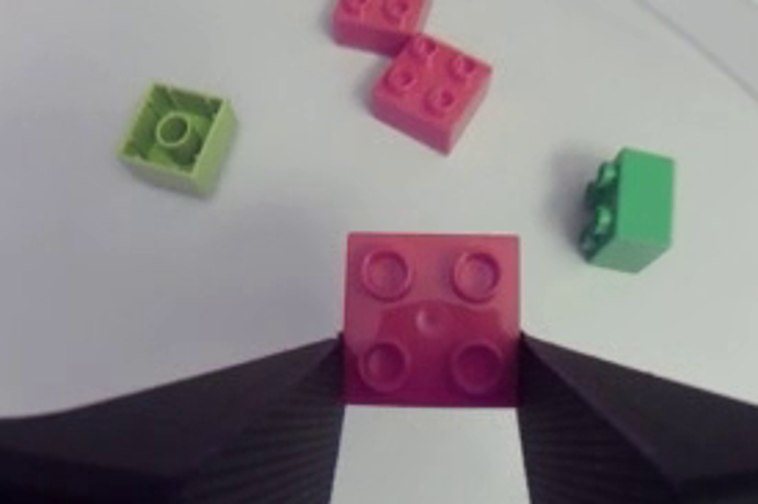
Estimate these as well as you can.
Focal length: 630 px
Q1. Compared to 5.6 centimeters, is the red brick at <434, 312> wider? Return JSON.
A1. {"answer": false}

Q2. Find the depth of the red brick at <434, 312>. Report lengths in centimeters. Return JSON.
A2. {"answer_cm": 10}

